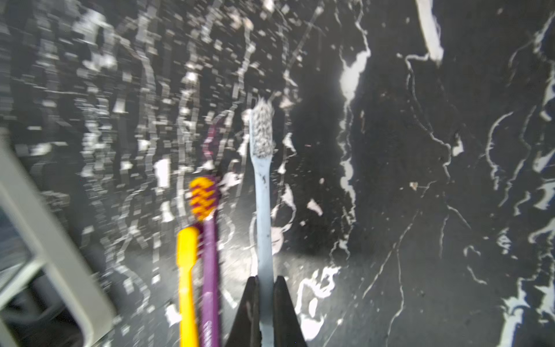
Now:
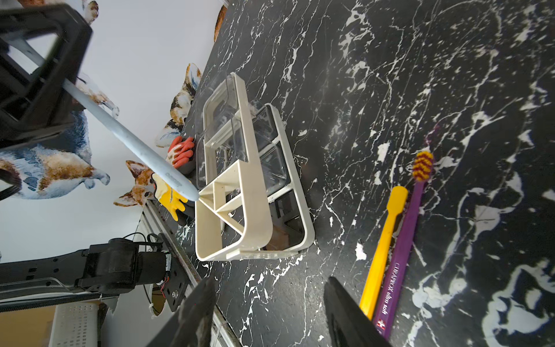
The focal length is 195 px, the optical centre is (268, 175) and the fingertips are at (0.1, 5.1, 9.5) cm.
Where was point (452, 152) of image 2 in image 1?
[234, 165]
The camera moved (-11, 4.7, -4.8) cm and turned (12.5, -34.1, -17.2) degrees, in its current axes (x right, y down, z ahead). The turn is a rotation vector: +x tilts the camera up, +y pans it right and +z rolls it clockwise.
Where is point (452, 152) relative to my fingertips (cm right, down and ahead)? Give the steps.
In image 1: (234, 165)
Lens distortion: small
Without the rotation = (234, 165) rotated by (-12.5, 34.1, 17.2) degrees = (353, 218)
Parallax in x = 353 - 452 = -99 px
Pixels from centre = 353 - 268 = 85 px
Depth = (focal length * move right - pixels from centre * move ahead) / parallax = (195 * (-11) - 85 * (-4.8)) / (-99) = (-2145 - (-408)) / (-99) = -1737 / (-99) = 17.5 cm
Right of the camera: about 16.6 cm
Down from the camera: about -1.9 cm
Offset = (right, down, depth) - fingertips = (16.6, -1.9, 17.5) - (0.1, 5.1, 9.5) = (16.5, -7.0, 8.0) cm
Would the fingertips close on that exact spot? no
